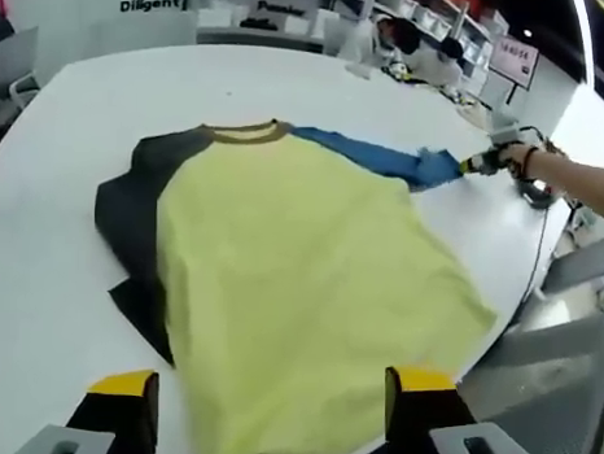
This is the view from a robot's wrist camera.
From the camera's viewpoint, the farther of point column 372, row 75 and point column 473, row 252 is point column 372, row 75.
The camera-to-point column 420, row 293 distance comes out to 26.7 cm.
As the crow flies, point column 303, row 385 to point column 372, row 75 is 119.1 cm.
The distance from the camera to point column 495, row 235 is 41.8 cm.
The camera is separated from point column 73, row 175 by 25.2 cm.
